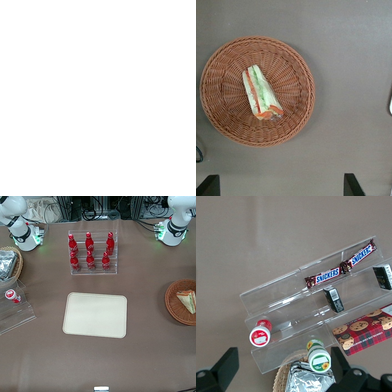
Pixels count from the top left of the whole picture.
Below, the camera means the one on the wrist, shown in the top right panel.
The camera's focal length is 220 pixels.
will need to grip the basket at (222, 116), how wide is it
In mm, please.
about 289mm

Give the depth of the basket at (222, 116) relative to the camera. In mm, please.
about 565mm

